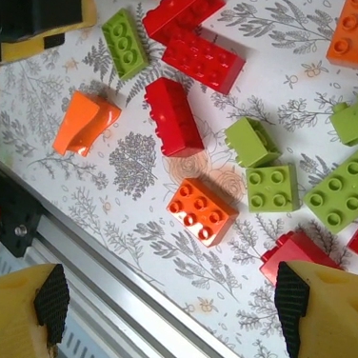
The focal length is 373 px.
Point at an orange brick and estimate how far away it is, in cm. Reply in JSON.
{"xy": [202, 211], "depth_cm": 28.7}
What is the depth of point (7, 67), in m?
0.479
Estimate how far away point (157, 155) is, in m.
0.337
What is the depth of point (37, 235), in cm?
42.7
